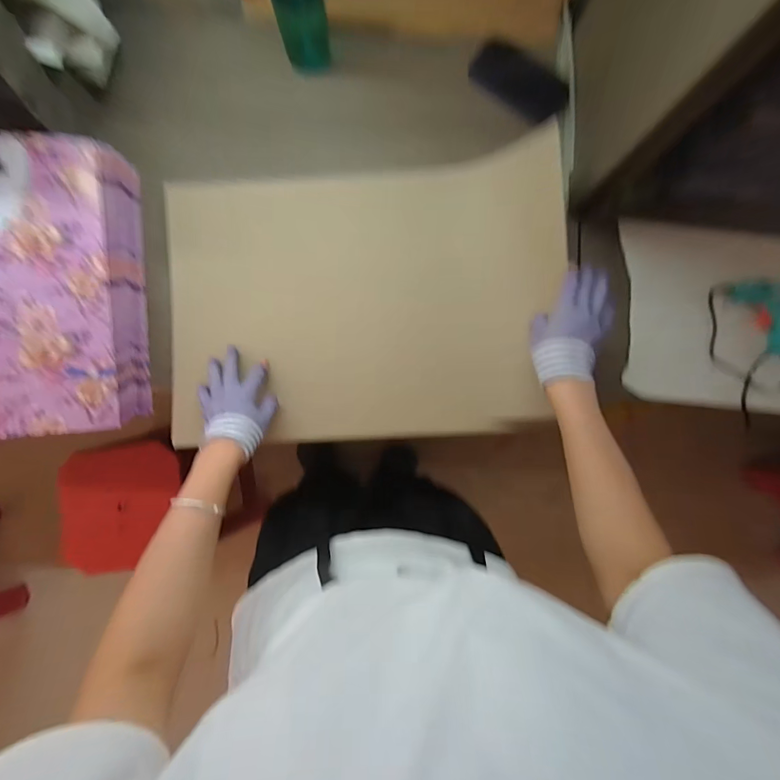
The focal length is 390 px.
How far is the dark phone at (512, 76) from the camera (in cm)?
64.3
